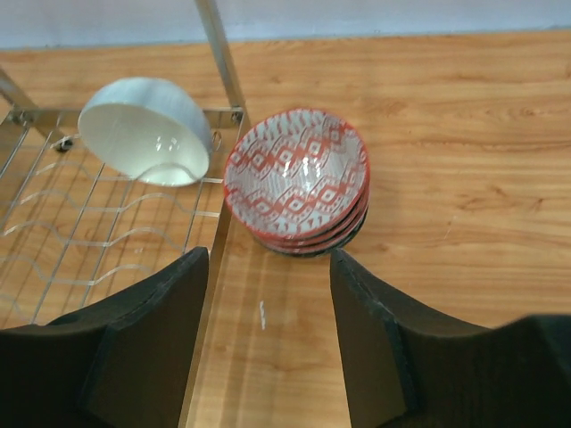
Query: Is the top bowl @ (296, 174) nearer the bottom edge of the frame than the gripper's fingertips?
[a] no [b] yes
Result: [a]
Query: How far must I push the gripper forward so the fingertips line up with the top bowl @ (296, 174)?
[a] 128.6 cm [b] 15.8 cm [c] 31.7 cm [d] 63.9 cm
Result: [b]
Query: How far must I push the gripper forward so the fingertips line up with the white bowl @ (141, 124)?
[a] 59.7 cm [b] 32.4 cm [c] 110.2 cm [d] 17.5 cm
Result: [d]
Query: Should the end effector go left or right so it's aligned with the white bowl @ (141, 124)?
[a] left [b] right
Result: [a]
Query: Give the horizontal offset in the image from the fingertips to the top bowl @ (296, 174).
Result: Right: 1.9 cm
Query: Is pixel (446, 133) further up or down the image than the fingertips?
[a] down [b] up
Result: [b]
